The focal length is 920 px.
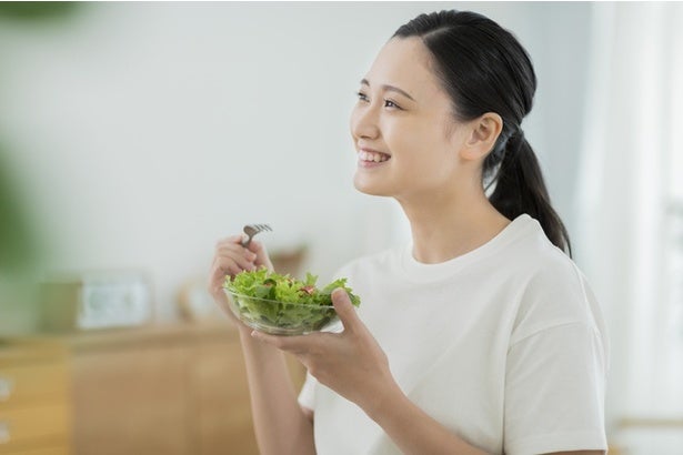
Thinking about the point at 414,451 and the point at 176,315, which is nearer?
the point at 414,451

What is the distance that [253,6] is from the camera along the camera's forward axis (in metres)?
4.16

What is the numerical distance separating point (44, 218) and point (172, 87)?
0.79 metres

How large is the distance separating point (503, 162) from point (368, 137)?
284 millimetres

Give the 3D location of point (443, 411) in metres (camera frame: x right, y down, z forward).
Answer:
(0.15, 0.27, 1.38)

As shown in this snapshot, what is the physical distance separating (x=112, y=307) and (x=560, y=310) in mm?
2710

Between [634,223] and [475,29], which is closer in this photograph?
[475,29]

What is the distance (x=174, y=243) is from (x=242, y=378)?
2.19 feet

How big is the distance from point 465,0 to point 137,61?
1.48m

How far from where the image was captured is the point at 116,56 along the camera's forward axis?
12.8ft

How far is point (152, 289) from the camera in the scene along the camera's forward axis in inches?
157

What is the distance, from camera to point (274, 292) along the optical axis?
1291 mm

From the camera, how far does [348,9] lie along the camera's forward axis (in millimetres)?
4371

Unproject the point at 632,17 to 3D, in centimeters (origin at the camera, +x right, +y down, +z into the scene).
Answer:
(118, -86, 374)

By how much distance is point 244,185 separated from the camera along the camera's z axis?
4199 millimetres

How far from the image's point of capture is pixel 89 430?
3516mm

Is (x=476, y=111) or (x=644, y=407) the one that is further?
(x=644, y=407)

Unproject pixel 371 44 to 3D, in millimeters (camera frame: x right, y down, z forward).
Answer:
(143, -869, 4379)

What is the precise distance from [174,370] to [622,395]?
182cm

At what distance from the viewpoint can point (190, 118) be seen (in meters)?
4.06

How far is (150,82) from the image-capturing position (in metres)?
3.97
